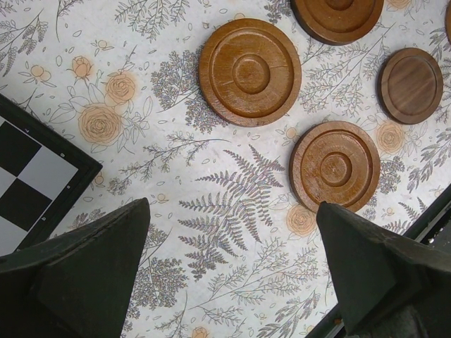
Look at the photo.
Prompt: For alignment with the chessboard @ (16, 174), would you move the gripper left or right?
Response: left

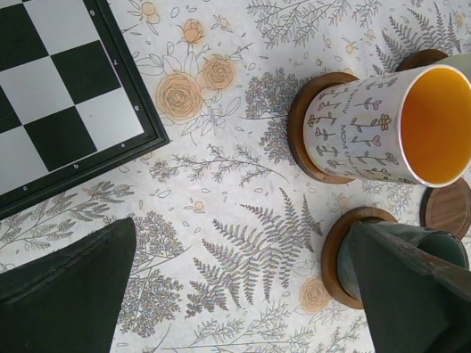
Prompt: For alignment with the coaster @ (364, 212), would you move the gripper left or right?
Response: right

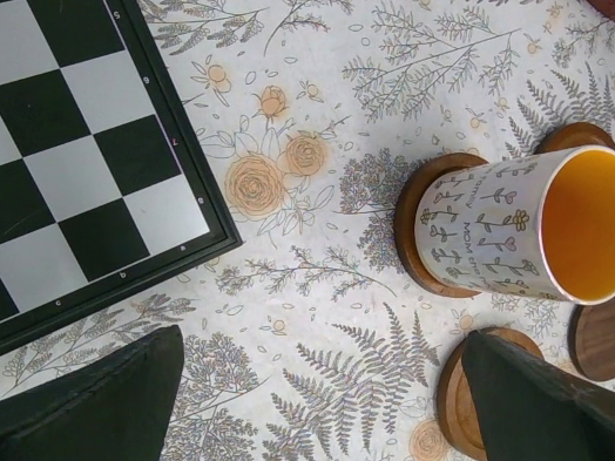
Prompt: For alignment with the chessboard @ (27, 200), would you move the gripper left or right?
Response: left

